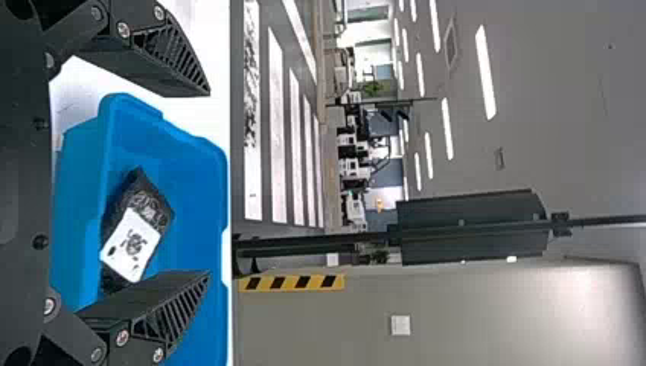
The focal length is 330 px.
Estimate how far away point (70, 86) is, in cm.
33.6
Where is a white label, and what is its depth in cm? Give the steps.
Position in the image: (128, 249)
Endpoints: (117, 270), (146, 223)
Size in pixels = √((146 − 117)² + (270 − 223)²) = 55 px
Actual size ≈ 5.8 cm
Depth = focal length × actual size ÷ size in pixels = 330 × 5.8 ÷ 55 = 34.8 cm
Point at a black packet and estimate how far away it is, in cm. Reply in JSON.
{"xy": [137, 195], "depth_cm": 37.7}
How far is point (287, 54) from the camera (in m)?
4.474
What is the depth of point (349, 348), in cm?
227.7
